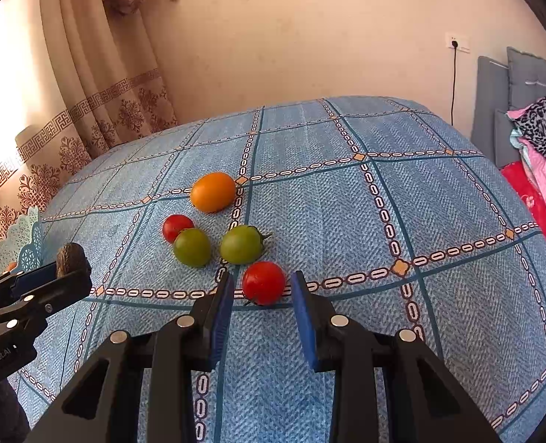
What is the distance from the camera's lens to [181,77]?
86.5cm

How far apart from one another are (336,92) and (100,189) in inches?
39.62

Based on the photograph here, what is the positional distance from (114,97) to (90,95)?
122 millimetres

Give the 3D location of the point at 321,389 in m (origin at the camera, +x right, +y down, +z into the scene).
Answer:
(0.027, 0.088, 0.094)

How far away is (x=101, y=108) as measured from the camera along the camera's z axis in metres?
0.514

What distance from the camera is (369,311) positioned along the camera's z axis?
118mm

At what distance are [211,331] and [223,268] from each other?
0.092 metres

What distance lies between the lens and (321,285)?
5.48 inches

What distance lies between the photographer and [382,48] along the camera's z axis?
28.45 inches

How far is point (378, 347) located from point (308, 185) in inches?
6.40

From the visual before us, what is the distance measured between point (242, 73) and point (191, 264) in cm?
99.8

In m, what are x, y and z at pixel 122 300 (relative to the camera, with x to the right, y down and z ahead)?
(-0.127, 0.067, 0.154)

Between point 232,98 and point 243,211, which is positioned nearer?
point 243,211

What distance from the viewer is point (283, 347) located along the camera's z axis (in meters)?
0.116

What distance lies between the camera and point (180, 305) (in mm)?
147

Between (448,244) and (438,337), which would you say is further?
(448,244)

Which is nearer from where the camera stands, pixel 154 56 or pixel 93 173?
pixel 93 173

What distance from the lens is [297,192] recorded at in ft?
0.679

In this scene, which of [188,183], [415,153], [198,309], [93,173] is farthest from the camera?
[93,173]

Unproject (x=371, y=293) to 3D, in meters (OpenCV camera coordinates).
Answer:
(0.061, 0.044, 0.126)

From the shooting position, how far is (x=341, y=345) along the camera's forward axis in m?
0.069

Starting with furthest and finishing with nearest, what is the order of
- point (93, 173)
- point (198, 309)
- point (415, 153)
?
1. point (93, 173)
2. point (415, 153)
3. point (198, 309)
